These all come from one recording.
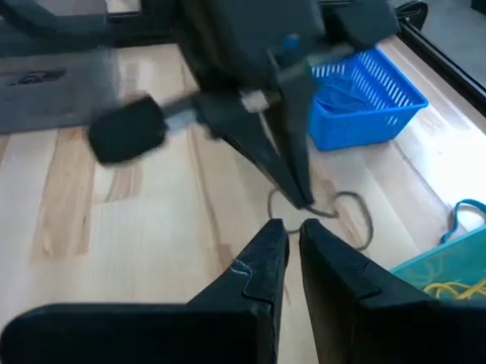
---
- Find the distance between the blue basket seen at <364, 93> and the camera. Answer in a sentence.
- The depth of the blue basket seen at <364, 93> is 0.382 meters.
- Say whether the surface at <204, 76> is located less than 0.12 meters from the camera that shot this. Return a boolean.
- False
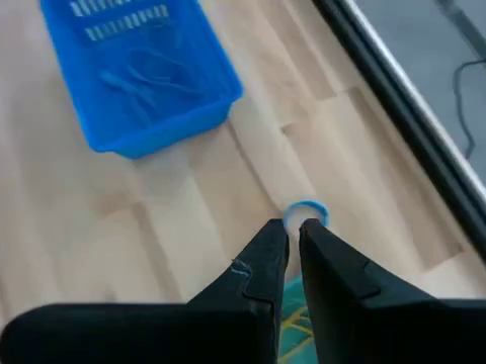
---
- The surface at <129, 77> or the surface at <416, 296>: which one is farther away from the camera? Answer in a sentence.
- Of the surface at <129, 77> and the surface at <416, 296>, the more distant from the viewpoint is the surface at <129, 77>.
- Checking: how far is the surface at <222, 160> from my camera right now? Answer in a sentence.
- The range from the camera to the surface at <222, 160> is 0.284 meters.
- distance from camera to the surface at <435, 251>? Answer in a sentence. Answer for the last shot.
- From the lens, the surface at <435, 251> is about 0.257 meters away.
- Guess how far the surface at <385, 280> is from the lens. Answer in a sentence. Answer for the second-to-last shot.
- The distance from the camera to the surface at <385, 280> is 0.065 meters.
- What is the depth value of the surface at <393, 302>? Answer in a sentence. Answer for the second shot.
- From where the picture was taken, the surface at <393, 302> is about 0.056 meters away.
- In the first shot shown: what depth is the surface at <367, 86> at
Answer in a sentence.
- Measured from the camera, the surface at <367, 86> is 0.377 meters away.
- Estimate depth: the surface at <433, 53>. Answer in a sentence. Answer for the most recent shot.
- The estimated depth of the surface at <433, 53> from the camera is 1.322 meters.
